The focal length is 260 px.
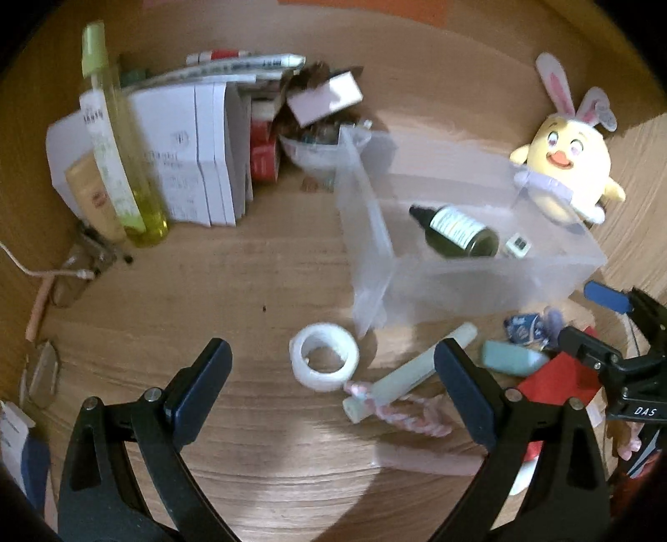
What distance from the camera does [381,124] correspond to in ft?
1.027

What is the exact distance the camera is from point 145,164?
6.66 inches

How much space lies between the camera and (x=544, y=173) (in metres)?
0.265

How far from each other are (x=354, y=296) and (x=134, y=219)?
0.205 metres

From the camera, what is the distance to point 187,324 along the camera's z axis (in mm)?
162

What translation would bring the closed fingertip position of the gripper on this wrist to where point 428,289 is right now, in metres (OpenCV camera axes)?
(0.052, -0.024, 0.002)

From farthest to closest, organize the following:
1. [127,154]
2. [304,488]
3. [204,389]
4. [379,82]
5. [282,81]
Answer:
[379,82] → [282,81] → [127,154] → [304,488] → [204,389]

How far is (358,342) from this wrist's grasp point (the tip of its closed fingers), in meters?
0.044

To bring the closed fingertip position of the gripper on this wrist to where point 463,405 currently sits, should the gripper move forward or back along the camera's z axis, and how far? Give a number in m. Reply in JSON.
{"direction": "back", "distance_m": 0.057}

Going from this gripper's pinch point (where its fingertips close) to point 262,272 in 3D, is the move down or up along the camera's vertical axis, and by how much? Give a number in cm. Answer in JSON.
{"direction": "up", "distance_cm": 3.3}

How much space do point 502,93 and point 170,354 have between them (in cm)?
51.2

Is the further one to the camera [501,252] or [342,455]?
[501,252]

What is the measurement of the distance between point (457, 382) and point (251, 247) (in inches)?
7.37

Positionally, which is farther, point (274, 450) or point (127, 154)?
point (127, 154)

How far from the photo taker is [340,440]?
0.412 feet

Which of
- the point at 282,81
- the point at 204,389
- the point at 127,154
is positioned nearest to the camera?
the point at 204,389

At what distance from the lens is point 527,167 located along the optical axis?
240 mm

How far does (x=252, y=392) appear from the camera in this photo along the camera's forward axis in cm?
14.0

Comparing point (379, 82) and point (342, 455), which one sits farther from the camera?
point (379, 82)

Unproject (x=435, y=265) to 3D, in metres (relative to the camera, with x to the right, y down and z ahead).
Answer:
(0.048, -0.002, 0.114)

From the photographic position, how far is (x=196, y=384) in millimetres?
71

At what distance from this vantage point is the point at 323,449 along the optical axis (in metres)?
0.121

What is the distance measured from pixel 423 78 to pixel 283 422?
15.71 inches

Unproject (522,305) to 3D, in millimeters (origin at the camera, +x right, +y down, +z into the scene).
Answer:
(174, 33, 186)

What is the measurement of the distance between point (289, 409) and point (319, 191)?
21.7 cm

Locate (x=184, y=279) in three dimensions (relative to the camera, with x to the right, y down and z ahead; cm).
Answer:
(-12.2, 0.9, 18.6)

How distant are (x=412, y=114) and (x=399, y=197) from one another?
0.146 metres
